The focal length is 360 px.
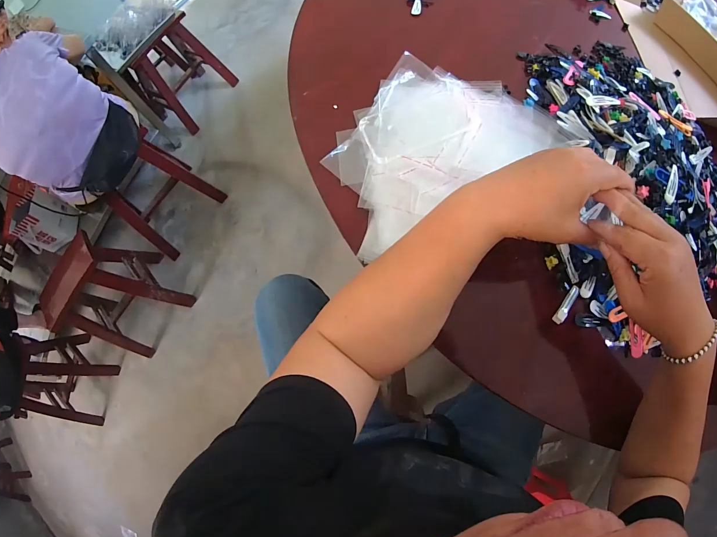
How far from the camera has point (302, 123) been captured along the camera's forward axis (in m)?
0.432

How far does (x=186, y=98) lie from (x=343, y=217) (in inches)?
68.95

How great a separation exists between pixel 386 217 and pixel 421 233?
8.9cm

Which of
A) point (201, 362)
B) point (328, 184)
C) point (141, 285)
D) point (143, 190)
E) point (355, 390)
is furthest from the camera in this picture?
point (143, 190)

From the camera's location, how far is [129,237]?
1391 millimetres

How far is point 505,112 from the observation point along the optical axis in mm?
376

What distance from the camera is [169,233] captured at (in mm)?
1409

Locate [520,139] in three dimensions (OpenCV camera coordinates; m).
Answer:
(0.188, -0.149, 0.363)

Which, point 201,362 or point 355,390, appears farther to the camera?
point 201,362

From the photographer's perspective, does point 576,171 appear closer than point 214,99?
Yes

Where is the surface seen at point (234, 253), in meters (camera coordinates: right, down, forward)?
(-0.489, -0.055, 1.340)

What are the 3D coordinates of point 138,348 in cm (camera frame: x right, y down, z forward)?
(-91.2, 34.4, 124.7)

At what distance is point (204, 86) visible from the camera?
5.347 ft

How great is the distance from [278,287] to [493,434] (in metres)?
0.448

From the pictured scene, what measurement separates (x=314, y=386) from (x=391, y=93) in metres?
0.345

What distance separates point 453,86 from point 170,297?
119.5 centimetres

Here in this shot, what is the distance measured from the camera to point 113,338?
45.08 inches

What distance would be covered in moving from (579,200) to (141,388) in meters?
1.566

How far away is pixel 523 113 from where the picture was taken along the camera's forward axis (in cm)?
36.9

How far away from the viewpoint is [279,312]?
0.622 meters

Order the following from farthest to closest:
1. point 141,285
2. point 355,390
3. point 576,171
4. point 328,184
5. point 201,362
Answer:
1. point 201,362
2. point 141,285
3. point 328,184
4. point 355,390
5. point 576,171

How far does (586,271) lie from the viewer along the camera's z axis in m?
0.329
